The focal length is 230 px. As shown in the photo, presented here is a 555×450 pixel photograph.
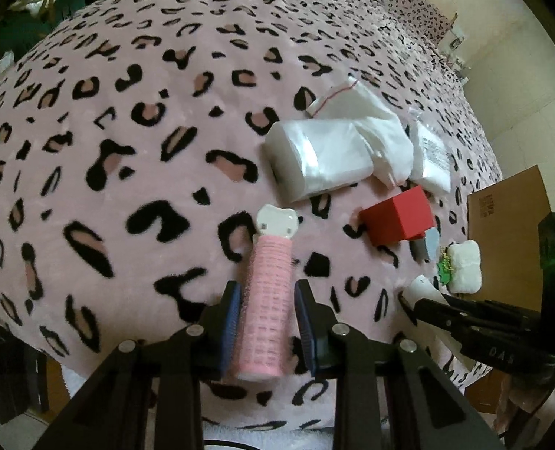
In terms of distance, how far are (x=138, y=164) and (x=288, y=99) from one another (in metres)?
0.162

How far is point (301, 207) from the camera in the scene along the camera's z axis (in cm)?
19.2

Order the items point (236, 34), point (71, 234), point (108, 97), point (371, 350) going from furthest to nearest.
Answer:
point (236, 34)
point (108, 97)
point (71, 234)
point (371, 350)

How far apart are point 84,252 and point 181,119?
5.31 inches

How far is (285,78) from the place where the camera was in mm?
220

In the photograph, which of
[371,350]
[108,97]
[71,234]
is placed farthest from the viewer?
[108,97]

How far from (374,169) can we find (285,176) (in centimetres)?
9.9

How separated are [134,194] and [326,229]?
0.513ft

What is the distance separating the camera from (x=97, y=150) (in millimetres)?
138

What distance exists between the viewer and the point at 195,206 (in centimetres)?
15.8

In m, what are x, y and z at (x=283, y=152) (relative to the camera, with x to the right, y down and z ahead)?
(0.005, -0.057, 0.174)

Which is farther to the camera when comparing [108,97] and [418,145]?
[418,145]

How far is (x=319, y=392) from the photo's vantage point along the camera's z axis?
14.8 centimetres

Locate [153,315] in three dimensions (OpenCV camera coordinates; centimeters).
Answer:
(-8.0, 5.9, 12.4)

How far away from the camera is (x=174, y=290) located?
0.135m

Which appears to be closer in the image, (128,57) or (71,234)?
(71,234)

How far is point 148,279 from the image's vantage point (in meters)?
0.130

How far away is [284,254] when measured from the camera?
13.9cm

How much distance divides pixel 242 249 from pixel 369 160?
0.137 metres

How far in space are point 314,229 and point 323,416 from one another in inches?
6.89

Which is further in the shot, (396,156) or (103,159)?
(396,156)

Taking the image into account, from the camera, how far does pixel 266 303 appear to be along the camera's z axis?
122mm

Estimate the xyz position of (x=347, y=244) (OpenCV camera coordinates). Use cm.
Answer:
(6.2, 1.7, 19.6)
